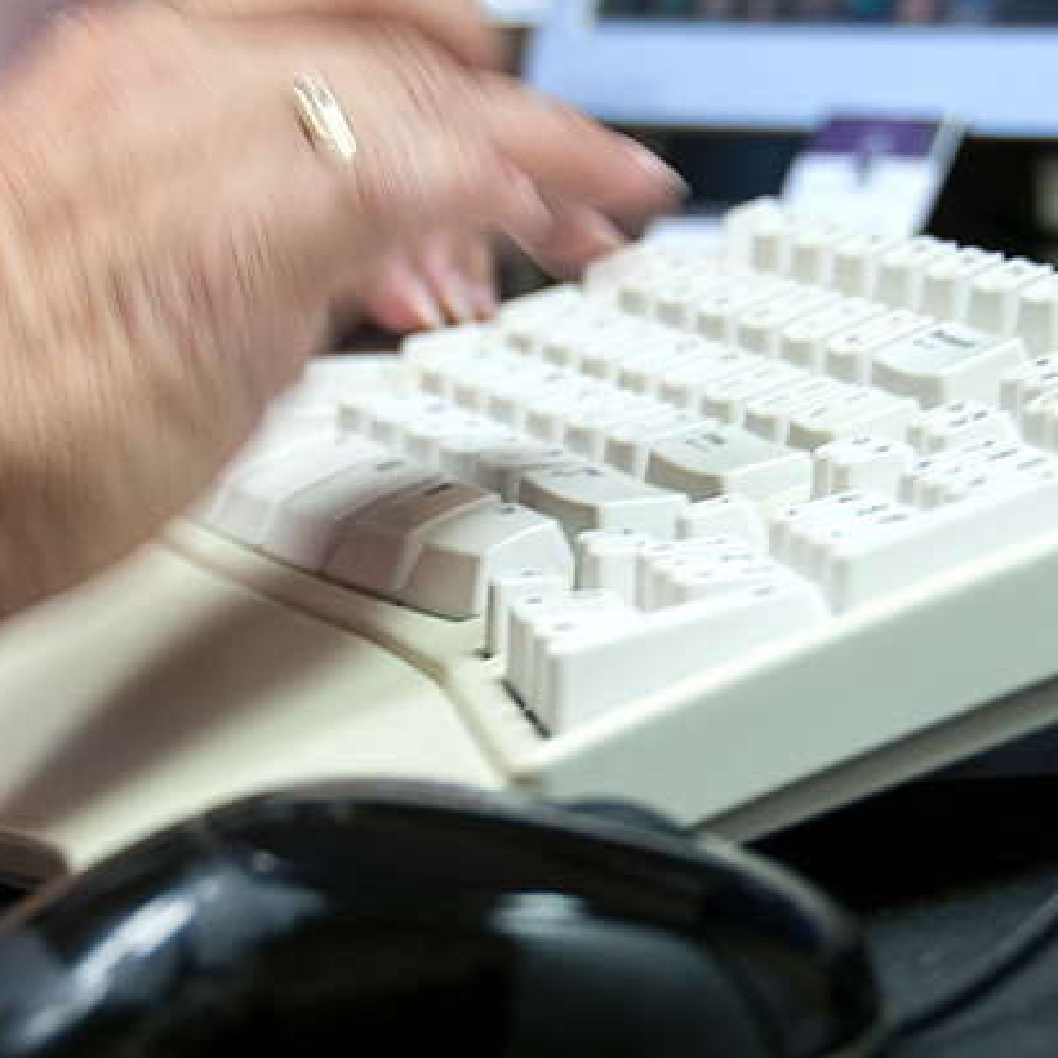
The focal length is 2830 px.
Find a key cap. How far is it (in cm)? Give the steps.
Pixel: (656, 648)
Edges: (517, 690), (819, 594)
Size in pixels = sqrt((819 - 517)**2 + (690 - 594)**2) = 317 px
True size ~ 3.9 cm
Depth = focal length * true size / size in pixels = 2830 * 3.9 / 317 = 34.8 cm
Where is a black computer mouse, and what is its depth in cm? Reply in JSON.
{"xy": [339, 1030], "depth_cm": 29.7}
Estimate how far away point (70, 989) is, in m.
0.30
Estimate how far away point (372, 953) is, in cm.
30.1
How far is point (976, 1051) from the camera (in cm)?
31.6
